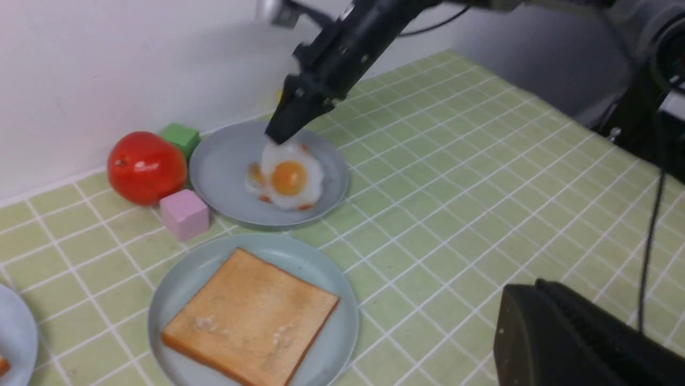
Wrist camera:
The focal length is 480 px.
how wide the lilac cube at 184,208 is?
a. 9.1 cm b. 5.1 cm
b
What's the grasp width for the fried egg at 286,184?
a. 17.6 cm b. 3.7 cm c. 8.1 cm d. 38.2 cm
c
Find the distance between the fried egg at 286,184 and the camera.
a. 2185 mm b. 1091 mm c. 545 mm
c
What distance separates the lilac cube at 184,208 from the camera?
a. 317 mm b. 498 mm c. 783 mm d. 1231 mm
b
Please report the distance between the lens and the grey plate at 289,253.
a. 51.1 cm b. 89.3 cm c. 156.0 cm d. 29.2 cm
a
